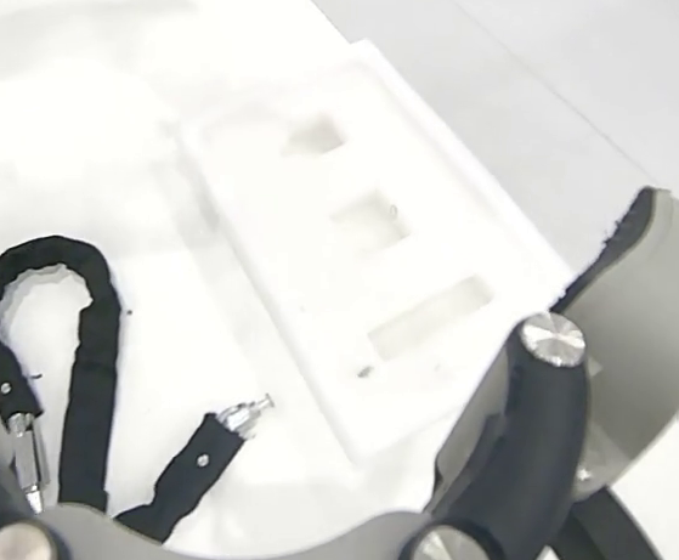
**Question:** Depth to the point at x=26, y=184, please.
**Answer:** 48 cm.

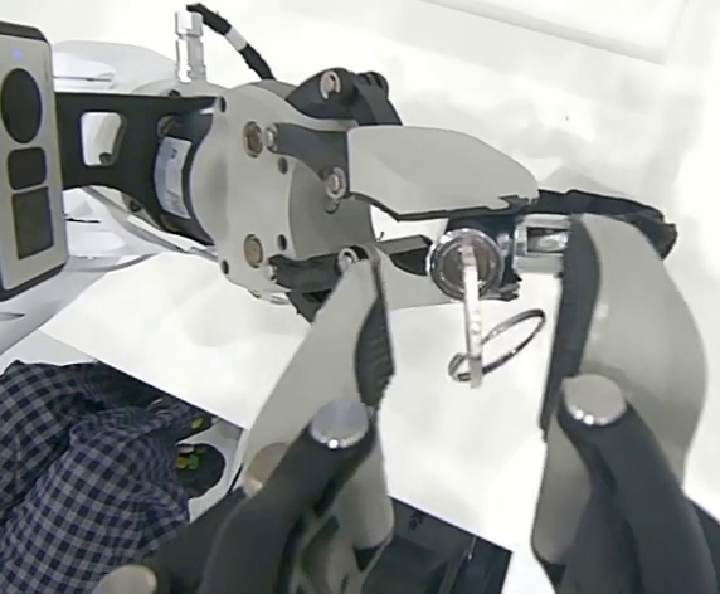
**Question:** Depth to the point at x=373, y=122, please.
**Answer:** 19 cm.

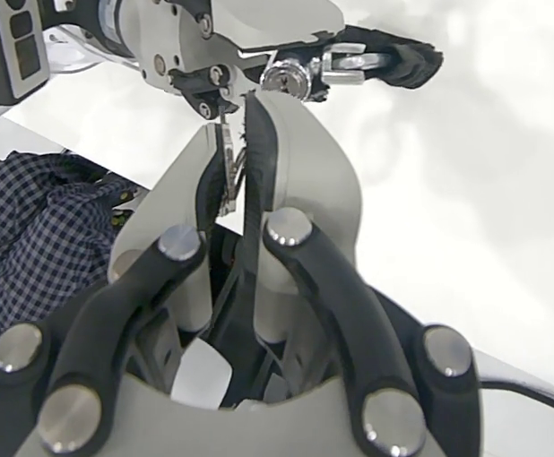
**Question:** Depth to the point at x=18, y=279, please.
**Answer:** 86 cm.

